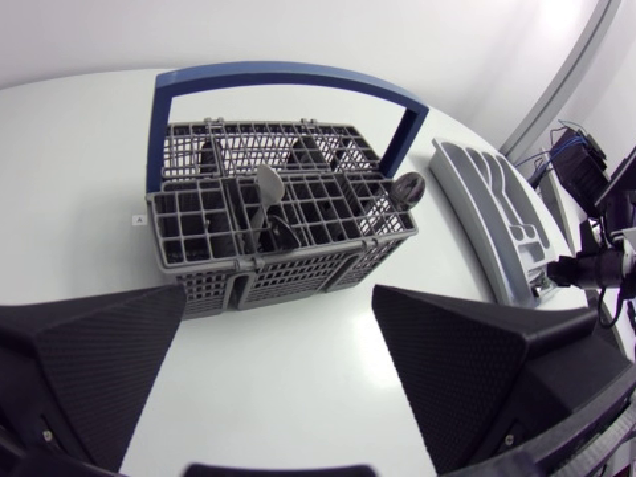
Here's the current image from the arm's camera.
- pixel column 263, row 349 range from camera (centimetres): 27.8
- spoon pixel: column 269, row 186
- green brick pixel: no green brick visible
